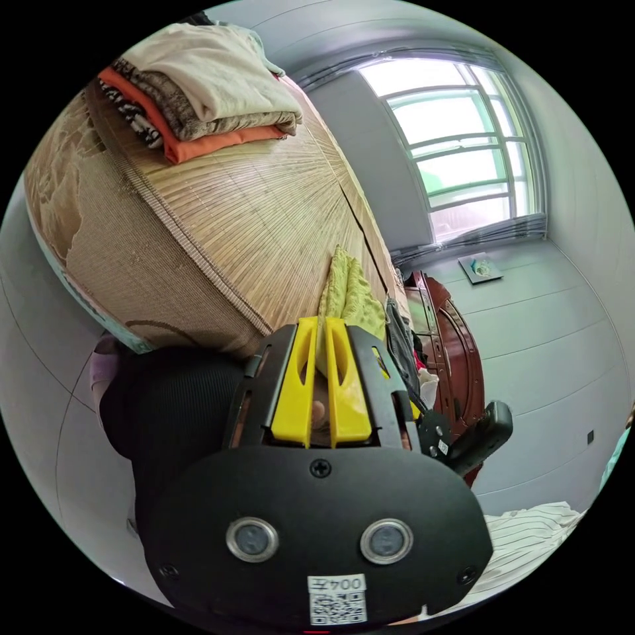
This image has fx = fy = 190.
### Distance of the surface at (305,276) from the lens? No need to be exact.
32 cm.

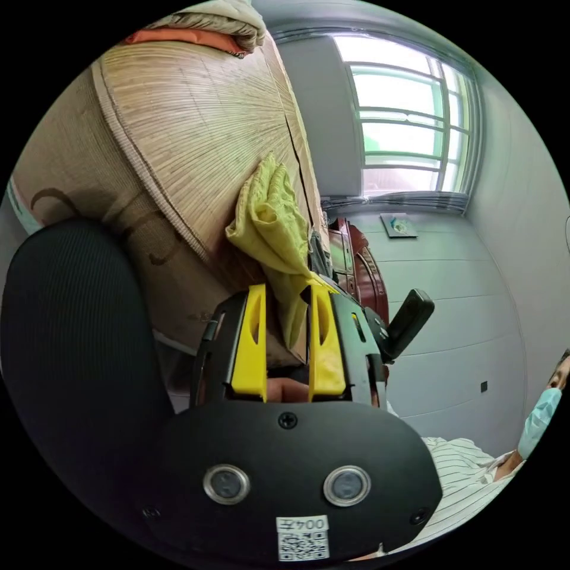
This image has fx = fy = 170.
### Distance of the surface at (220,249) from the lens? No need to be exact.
19 cm.

